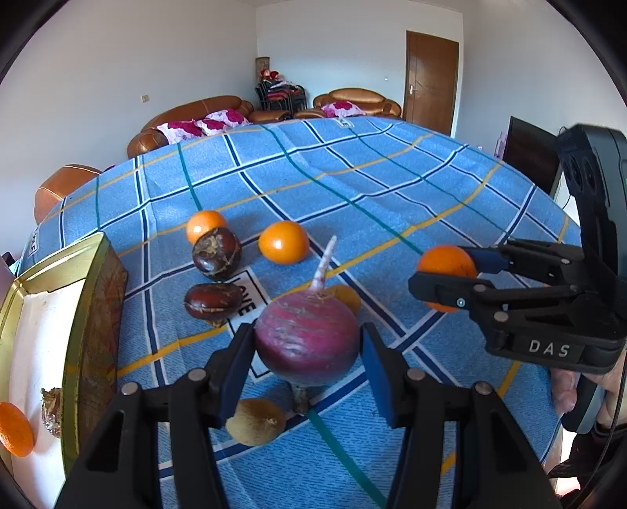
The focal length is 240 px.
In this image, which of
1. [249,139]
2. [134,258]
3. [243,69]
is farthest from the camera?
[243,69]

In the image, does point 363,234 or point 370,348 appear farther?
point 363,234

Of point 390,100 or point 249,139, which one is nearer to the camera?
point 249,139

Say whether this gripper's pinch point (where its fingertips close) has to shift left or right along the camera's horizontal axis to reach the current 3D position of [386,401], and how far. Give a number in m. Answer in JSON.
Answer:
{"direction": "right", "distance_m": 0.028}

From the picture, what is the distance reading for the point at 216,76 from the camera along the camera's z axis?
2.416 meters

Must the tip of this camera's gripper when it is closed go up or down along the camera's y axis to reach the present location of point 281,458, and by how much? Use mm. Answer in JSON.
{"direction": "down", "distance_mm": 63}

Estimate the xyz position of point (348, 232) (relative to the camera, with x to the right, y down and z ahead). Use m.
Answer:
(0.041, -0.034, 0.228)

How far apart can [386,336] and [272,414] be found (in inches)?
3.47

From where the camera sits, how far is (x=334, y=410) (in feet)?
0.373

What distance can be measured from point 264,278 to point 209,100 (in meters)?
3.301

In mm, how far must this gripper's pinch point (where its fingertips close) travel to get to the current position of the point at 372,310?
56

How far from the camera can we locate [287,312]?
102 millimetres

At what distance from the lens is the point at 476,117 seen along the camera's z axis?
2.379 meters

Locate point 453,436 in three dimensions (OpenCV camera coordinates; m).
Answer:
(0.083, 0.095, 0.090)

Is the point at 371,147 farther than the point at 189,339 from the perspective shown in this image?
Yes

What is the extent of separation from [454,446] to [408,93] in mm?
4424

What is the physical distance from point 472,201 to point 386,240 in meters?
0.192

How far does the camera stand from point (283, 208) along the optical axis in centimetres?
26.4

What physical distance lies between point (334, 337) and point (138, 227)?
0.286 m

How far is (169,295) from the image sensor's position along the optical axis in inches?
6.89

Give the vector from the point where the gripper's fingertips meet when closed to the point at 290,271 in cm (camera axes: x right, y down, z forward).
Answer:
(-1.3, -3.2, 6.2)

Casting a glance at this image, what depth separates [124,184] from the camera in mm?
270

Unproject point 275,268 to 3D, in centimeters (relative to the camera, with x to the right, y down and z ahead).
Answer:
(-2.5, 0.0, 19.5)

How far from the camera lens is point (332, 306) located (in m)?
0.106

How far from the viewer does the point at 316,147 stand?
36.7 cm

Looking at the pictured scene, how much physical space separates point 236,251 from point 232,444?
0.138 meters

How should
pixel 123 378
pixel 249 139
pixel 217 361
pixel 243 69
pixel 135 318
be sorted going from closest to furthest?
pixel 217 361 < pixel 123 378 < pixel 135 318 < pixel 249 139 < pixel 243 69
